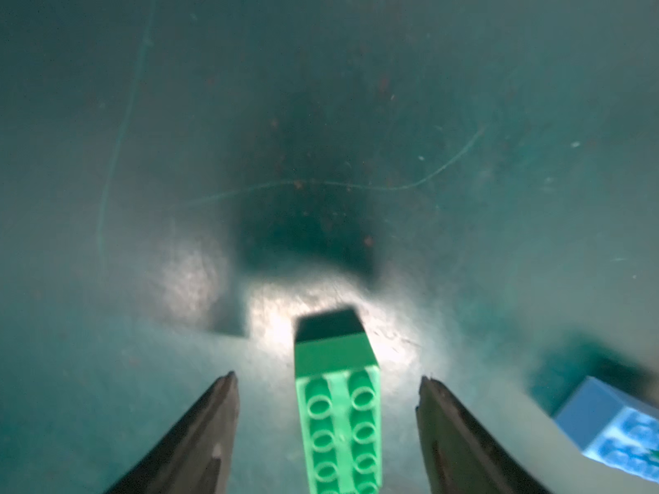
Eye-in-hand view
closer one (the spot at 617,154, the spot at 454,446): The spot at 454,446.
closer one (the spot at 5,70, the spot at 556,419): The spot at 5,70.
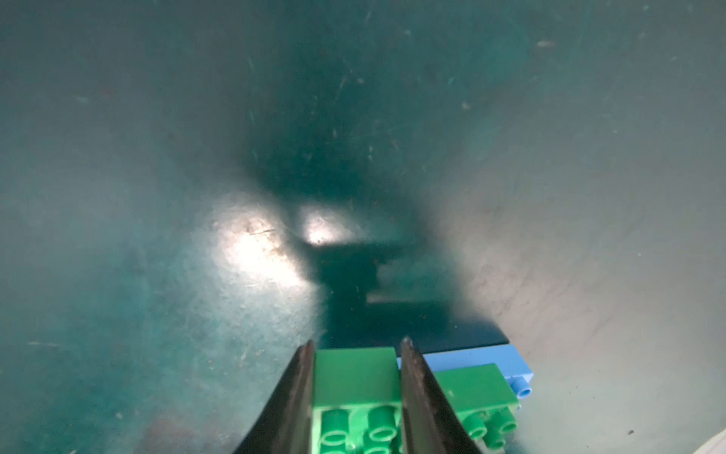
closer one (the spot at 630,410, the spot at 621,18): The spot at 621,18.
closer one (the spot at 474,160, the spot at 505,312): The spot at 474,160.
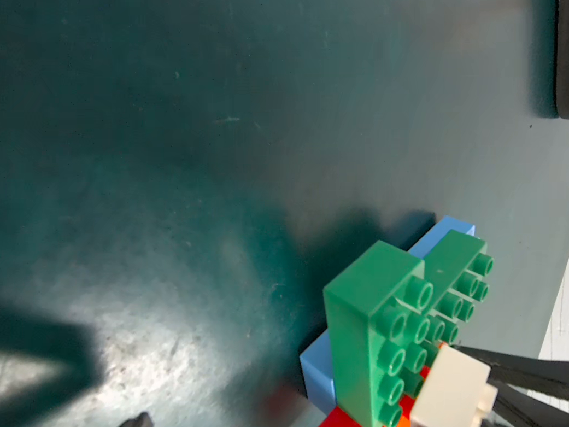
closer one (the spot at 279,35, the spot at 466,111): The spot at 279,35.
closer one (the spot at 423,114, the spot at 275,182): The spot at 275,182.
